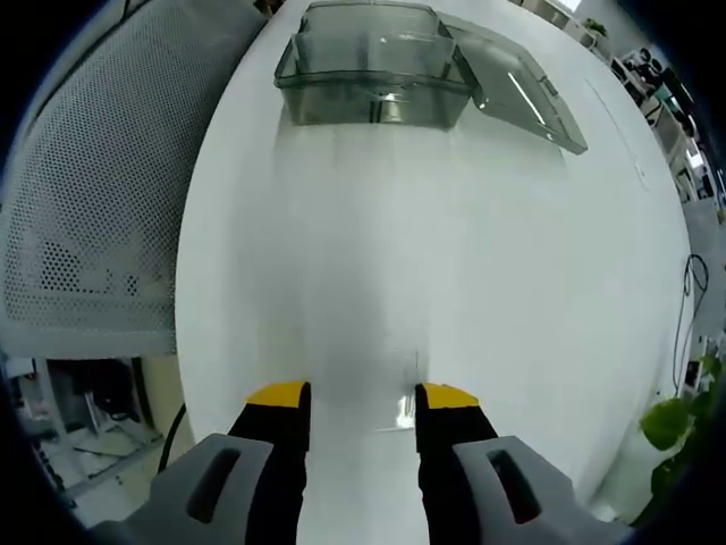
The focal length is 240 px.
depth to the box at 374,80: 9.5 cm
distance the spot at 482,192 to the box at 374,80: 9.4 cm
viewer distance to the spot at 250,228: 12.9 cm
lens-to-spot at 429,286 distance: 12.6 cm
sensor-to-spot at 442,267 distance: 12.7 cm
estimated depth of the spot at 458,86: 9.3 cm
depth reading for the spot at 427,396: 9.0 cm
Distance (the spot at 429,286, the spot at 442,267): 1.3 cm
